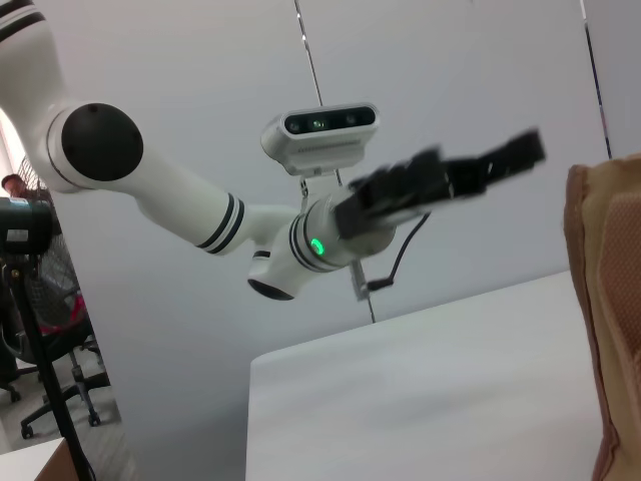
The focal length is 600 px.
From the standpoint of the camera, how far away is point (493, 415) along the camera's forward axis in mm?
536

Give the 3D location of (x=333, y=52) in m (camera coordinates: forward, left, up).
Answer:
(0.839, -0.008, 0.261)

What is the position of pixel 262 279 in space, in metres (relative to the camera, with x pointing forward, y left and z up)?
(0.578, 0.061, -0.035)

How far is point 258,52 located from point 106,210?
0.990ft

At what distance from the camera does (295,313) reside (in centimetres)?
88.4

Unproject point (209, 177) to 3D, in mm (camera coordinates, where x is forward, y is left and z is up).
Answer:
(844, 163, 89)

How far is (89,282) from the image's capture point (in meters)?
0.855

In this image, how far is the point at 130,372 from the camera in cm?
87.4

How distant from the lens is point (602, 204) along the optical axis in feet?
0.908

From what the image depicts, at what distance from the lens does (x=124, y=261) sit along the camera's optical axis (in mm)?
853

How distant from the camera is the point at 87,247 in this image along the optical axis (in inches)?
33.37

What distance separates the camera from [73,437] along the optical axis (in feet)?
5.163

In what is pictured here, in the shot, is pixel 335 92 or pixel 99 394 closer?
pixel 335 92

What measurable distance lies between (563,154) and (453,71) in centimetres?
20.5

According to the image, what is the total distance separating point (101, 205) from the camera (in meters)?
0.841

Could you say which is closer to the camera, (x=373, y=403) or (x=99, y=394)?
(x=373, y=403)

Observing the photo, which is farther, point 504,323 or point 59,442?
point 59,442

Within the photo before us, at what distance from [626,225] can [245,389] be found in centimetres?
70.7

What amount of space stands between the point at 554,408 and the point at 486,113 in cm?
48.0

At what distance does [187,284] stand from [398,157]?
35.0cm

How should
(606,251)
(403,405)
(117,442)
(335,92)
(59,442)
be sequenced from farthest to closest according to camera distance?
(117,442) > (59,442) > (335,92) > (403,405) > (606,251)

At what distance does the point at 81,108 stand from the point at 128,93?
0.369m

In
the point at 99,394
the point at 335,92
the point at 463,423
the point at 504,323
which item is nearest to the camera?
the point at 463,423
